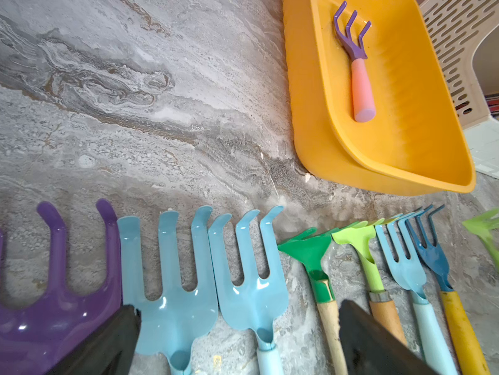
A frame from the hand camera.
[INFO] wrist-cam fingertip alignment to the pink handle (cm; count right and up as positive): [+17.1, +5.7]
[INFO] end effector to the pink handle axial (cm): 23.8
